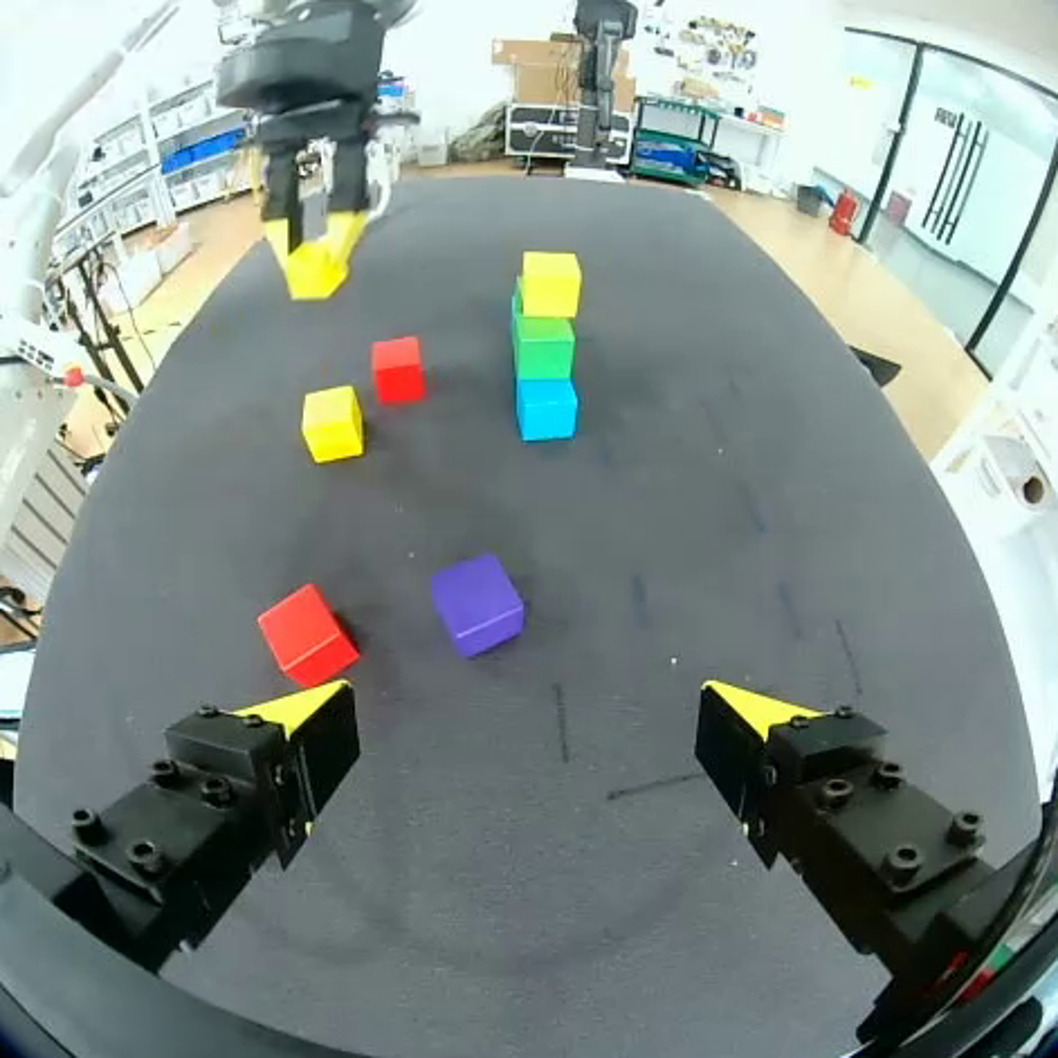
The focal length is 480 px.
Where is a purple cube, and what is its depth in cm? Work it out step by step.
Position in the image: (477, 600)
Edge pixels: (445, 620), (511, 586)
Size in the image = √((511 − 445)² + (620 − 586)²) = 74 px
Physical size ≈ 3.0 cm
Depth = focal length × physical size / size in the image = 480 × 3.0 / 74 = 19.5 cm
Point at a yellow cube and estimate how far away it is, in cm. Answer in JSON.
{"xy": [333, 427], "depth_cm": 24.3}
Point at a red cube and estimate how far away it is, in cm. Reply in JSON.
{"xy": [313, 650], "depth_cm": 17.0}
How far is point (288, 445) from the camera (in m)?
0.267
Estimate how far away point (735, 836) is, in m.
0.161
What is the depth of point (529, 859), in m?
0.156
